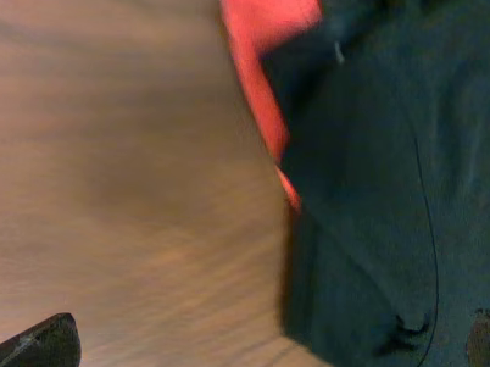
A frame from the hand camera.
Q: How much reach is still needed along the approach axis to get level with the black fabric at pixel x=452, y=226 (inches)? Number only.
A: 4.6
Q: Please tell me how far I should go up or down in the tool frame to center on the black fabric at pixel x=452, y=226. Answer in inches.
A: down 1.2
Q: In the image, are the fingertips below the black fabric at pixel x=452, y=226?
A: yes
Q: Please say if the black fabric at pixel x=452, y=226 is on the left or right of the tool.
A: right
